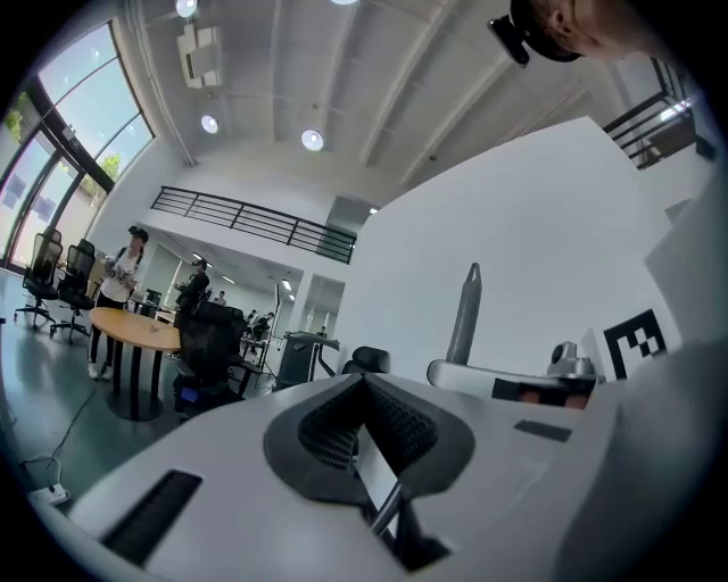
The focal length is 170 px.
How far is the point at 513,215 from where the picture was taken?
0.55 m

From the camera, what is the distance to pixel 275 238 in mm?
3940

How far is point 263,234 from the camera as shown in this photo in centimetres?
385.4

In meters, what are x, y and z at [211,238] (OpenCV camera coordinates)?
(-3.649, -1.314, 3.268)

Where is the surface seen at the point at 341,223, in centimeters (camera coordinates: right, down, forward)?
(-77.3, -266.9, 633.8)

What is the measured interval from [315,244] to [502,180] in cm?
415.1

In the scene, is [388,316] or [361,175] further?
[361,175]

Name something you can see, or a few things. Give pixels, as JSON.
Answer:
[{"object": "handle", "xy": [464, 323]}]

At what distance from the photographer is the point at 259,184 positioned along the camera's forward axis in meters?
4.00

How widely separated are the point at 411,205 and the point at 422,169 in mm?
4368

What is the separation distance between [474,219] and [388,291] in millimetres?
976

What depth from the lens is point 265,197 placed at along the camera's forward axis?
13.179ft

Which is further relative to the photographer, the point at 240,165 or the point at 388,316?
the point at 240,165

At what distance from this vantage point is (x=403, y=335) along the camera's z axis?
114.8 centimetres

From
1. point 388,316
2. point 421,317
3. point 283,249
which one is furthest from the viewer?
point 283,249

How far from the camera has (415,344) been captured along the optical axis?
3.252 ft

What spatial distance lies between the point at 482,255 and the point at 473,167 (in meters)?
0.64

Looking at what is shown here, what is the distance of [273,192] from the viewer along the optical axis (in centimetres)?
409.7
